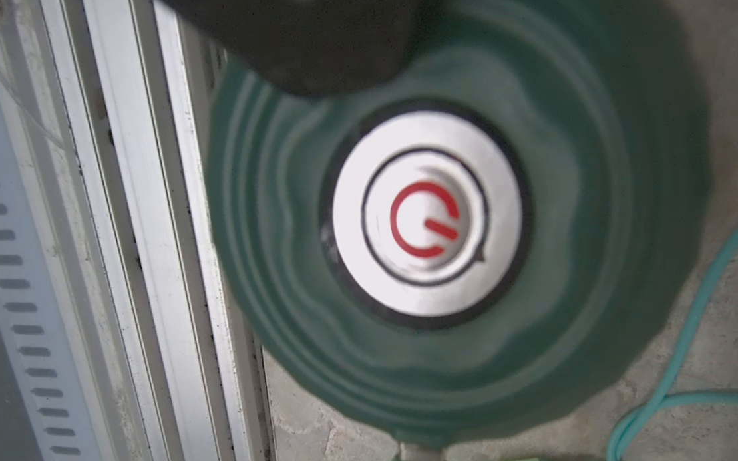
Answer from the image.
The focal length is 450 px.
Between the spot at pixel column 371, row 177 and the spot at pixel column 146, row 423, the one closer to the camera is the spot at pixel column 371, row 177.
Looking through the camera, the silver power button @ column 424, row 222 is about 62mm away.
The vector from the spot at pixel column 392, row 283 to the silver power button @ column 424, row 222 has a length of 10mm.
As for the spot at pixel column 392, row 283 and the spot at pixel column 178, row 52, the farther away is the spot at pixel column 178, row 52.
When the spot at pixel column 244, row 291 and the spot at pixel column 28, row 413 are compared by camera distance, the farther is the spot at pixel column 28, row 413.
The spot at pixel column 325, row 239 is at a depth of 66mm.
